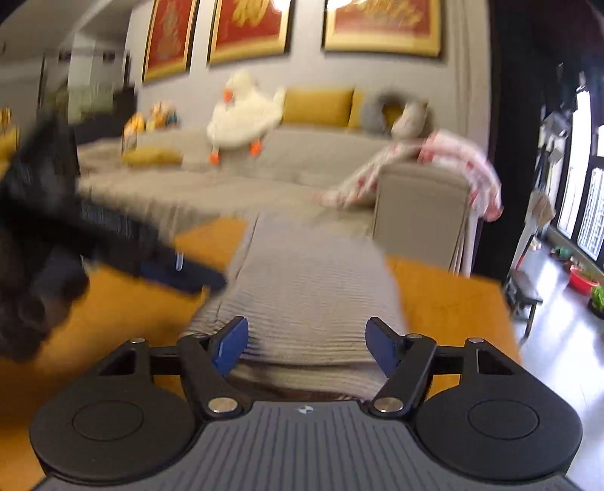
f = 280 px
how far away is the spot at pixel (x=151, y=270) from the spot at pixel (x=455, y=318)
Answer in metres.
About 0.307 m.

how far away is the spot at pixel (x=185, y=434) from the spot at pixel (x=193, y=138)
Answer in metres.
About 1.870 m.

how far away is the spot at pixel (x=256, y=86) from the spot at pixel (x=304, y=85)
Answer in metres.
About 0.329 m.

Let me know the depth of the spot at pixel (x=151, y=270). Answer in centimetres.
About 15.0 cm.

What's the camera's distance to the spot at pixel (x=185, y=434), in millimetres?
About 43 mm.

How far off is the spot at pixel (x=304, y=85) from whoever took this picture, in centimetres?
About 139.5 cm.

